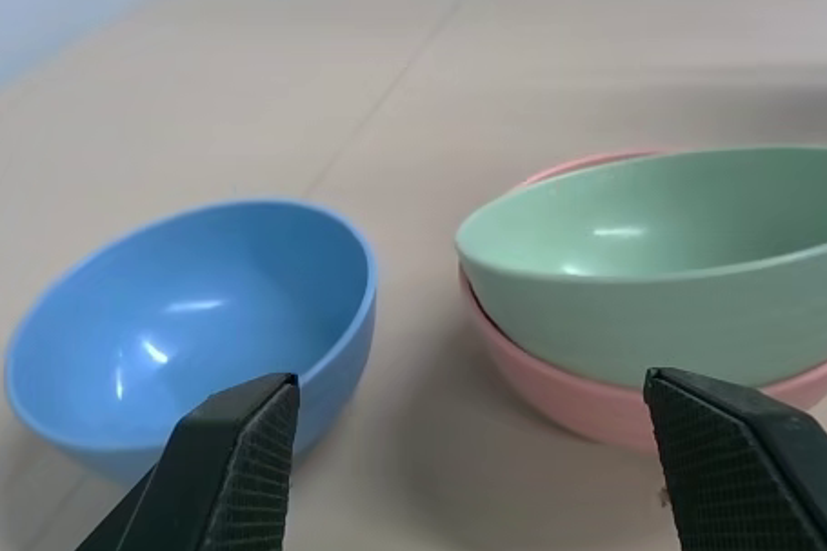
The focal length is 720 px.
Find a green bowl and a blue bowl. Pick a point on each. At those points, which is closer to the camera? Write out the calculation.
Green bowl: at (727, 275), depth ≈ 17.8 cm
Blue bowl: at (228, 293), depth ≈ 32.7 cm
Depths: 17.8 < 32.7
Closer: green bowl
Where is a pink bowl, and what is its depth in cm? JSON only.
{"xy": [586, 410], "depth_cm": 22.2}
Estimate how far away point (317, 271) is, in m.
0.297
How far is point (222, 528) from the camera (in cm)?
6.7
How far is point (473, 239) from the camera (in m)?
0.254
